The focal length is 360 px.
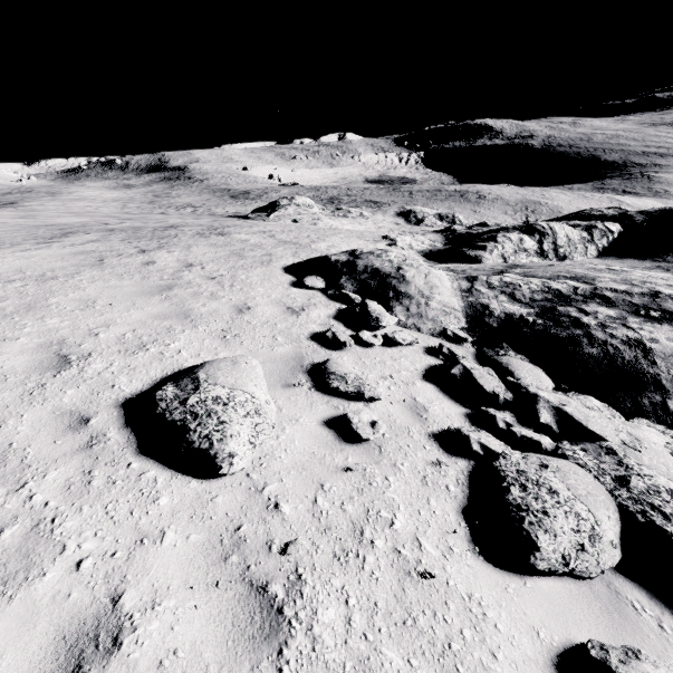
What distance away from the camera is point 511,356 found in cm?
749

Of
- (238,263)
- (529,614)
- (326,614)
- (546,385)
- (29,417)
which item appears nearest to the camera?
(326,614)

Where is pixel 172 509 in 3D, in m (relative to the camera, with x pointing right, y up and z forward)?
(-1.44, -1.51, 3.14)

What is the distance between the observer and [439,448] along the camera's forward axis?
15.2 ft

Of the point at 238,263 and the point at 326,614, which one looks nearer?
the point at 326,614

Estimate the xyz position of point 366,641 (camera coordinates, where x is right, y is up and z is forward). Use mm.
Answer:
(211, -2148, 2563)

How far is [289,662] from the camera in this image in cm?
236

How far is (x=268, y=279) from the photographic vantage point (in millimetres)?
9770

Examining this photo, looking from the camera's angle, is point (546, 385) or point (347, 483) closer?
point (347, 483)

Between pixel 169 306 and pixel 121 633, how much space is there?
5650 mm

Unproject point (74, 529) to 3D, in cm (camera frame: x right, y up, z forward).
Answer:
(-208, -153, 284)

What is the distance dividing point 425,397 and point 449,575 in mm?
2817

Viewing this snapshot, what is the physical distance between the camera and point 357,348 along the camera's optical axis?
679 cm

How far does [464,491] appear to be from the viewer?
405 centimetres

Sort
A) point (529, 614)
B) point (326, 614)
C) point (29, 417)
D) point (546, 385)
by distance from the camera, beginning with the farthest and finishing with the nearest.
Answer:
point (546, 385) > point (29, 417) > point (529, 614) > point (326, 614)

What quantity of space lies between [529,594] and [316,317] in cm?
574

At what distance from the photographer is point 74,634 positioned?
2275 millimetres

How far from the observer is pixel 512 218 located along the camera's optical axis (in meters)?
40.3

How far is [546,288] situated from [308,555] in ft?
31.0

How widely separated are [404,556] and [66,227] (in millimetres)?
18916

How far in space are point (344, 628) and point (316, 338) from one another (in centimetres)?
470

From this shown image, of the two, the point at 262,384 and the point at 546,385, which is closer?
the point at 262,384

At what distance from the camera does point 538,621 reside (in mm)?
2949
